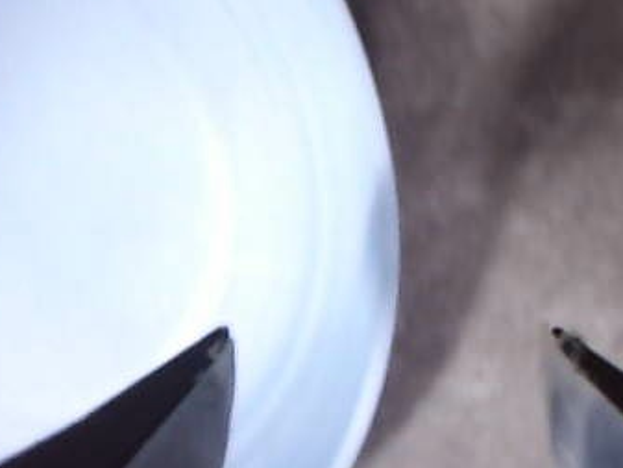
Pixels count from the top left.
* **the blue plate at (34, 152) horizontal offset from tool tip:** left by 8.0 cm
* **the blue plate at (34, 152) height off gripper centerline, wrist view:** up by 1.3 cm
